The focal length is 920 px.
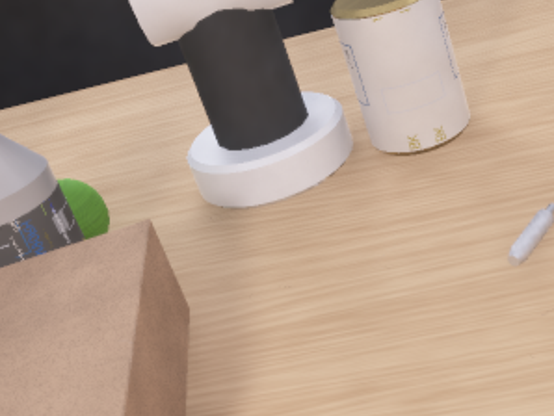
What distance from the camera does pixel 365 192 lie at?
60.7 cm

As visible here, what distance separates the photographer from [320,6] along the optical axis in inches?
41.70

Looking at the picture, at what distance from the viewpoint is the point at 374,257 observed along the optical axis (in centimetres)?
53.5

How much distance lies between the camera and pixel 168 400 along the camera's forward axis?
1.464 feet

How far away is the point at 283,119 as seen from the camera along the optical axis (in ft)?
2.082

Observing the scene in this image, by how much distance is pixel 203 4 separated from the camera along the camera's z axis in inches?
23.00

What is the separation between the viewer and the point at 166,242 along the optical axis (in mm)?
639

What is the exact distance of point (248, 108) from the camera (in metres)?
0.625
